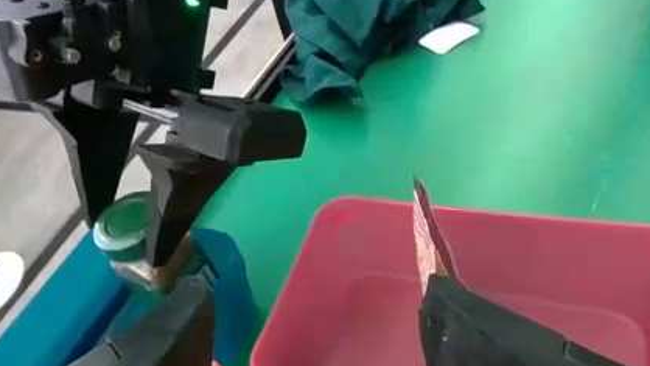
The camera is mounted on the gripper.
Input: Splitting the image down the middle, would the right piece hold less or more of the lid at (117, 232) than the left piece?
Output: less
Input: If the camera image were mistakenly flipped horizontally, would the lid appear to the left or right of the gripper?
Output: right
